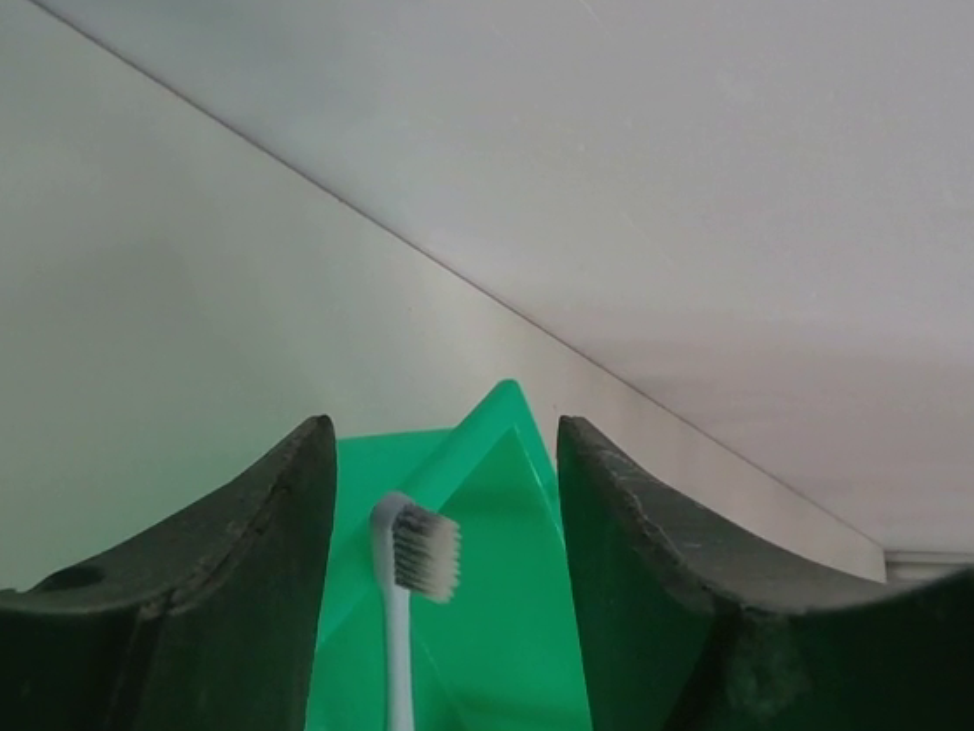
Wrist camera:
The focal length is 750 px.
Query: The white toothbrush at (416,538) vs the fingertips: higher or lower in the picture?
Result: lower
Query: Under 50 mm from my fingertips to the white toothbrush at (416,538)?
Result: yes
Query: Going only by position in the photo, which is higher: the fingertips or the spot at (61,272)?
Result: the spot at (61,272)
